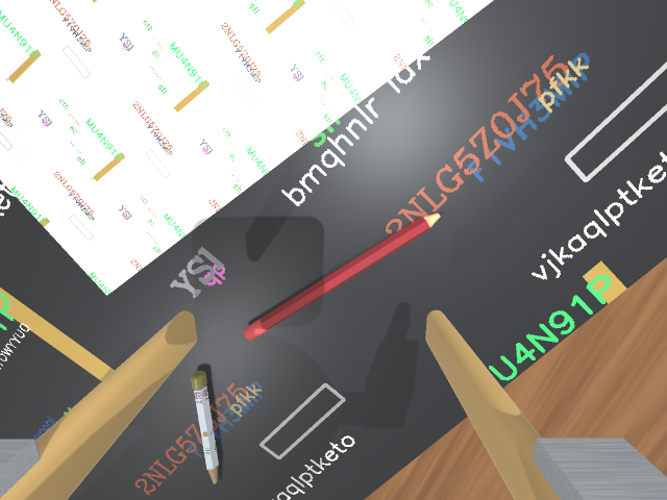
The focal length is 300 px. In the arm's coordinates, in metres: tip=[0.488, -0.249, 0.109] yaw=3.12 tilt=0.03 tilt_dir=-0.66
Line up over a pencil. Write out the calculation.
Pencil: at (341, 275)
Spot straight below the gripper: (317, 298)
Offset right in the picture: about 0.013 m
Offset up in the picture: about 0.013 m
Picture right, in the arm's axes = (cos(yaw), sin(yaw)) = (cos(3.12), sin(3.12)) = (-1.000, 0.022)
Picture up, in the arm's axes = (-sin(yaw), cos(yaw)) = (-0.022, -1.000)
Move = offset right * picture right + offset up * picture up = 0.013 * (-1.000, 0.022) + 0.013 * (-0.022, -1.000) = (-0.013, -0.013) m
Target = tip + move = (0.488, -0.249) + (-0.013, -0.013) = (0.475, -0.262) m
Distance to move = sqrt((-0.013)^2 + (-0.013)^2) = 0.018 m
Lined up before the move (within 0.02 m)? 0.018 < 0.02, so yes
